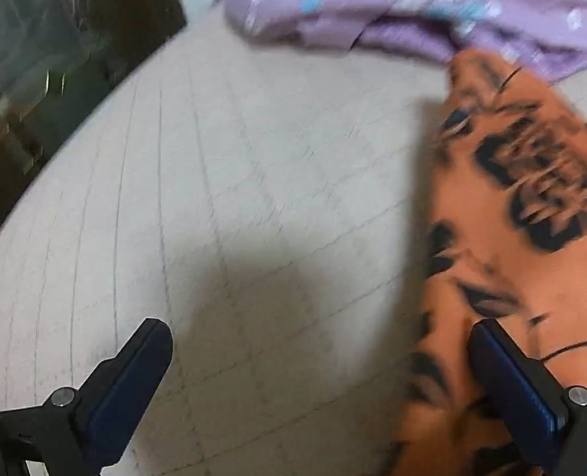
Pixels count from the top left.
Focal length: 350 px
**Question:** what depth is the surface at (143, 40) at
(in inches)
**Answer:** 29 inches or so.

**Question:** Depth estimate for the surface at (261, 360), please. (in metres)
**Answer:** I'd estimate 0.15 metres.

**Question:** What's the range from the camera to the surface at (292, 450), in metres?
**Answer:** Looks like 0.13 metres.

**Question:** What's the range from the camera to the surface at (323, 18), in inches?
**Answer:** Looks like 10 inches.

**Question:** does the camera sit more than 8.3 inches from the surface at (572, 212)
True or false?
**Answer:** false

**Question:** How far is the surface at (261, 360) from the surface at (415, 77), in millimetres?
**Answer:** 246 millimetres

